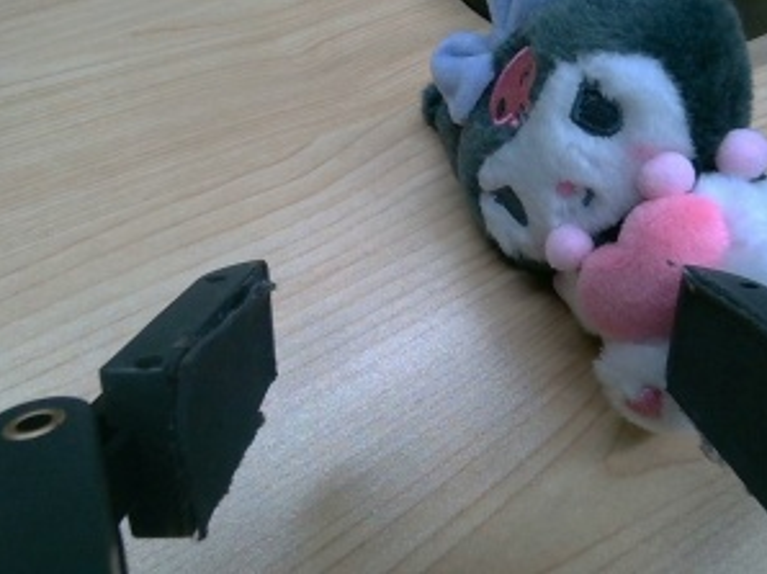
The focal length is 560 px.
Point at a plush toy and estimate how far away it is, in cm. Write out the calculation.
Position in the image: (588, 101)
Edge pixels: (507, 256), (750, 92)
Span in the image = √((750 - 507)² + (256 - 92)²) = 293 px
Real span ≈ 6.6 cm
Distance from the camera = focal length × real span / span in the image = 560 × 6.6 / 293 = 12.6 cm
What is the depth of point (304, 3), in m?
0.234
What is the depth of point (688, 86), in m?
0.109
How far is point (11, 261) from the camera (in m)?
0.154
